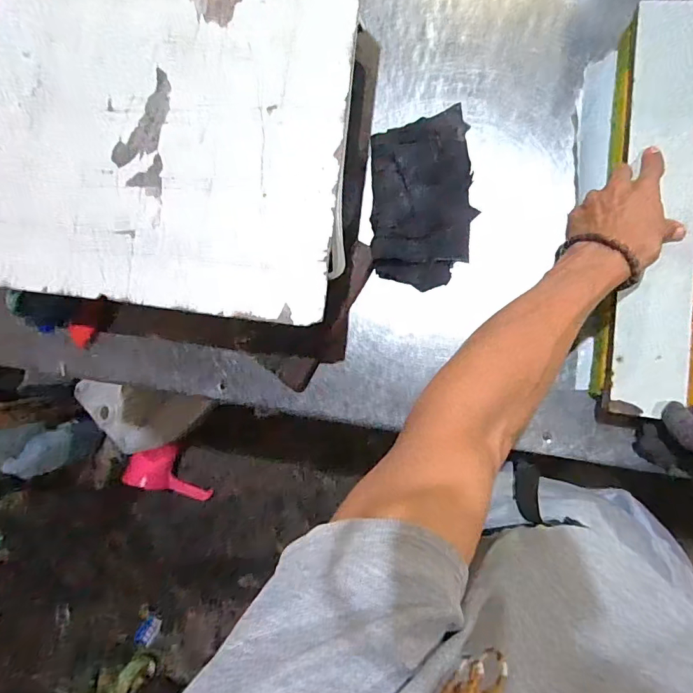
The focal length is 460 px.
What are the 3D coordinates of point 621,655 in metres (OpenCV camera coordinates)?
(0.150, 0.165, 0.256)

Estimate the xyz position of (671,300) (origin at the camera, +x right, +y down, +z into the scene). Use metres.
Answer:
(0.331, -0.049, 0.443)

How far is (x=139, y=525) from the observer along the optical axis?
5.608ft

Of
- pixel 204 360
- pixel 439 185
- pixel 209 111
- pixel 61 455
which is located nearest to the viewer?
pixel 209 111

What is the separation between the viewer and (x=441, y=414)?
29.7cm

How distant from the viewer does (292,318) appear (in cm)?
45.8

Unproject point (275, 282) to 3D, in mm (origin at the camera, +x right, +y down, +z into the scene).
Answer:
(-71, -68, 464)

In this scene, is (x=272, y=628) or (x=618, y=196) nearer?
(x=272, y=628)

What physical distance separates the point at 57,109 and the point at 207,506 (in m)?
1.342

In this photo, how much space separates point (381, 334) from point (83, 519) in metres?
1.630

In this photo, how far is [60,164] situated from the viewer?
0.523m

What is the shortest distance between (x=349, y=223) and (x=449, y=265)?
142 mm

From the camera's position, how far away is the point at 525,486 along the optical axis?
0.480 m

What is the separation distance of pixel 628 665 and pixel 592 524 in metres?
0.229

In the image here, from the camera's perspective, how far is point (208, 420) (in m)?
1.476

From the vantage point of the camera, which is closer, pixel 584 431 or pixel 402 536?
pixel 402 536

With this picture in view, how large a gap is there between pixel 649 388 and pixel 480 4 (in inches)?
19.96

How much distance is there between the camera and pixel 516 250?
51.5cm

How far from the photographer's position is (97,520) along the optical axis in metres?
1.744

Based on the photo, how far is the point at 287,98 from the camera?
0.463 metres

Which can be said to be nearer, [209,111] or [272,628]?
[272,628]

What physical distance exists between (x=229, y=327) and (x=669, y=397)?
1.655 ft

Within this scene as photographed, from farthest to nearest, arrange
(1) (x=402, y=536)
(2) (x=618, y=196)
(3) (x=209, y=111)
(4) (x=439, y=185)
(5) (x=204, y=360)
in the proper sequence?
(5) (x=204, y=360), (4) (x=439, y=185), (3) (x=209, y=111), (2) (x=618, y=196), (1) (x=402, y=536)
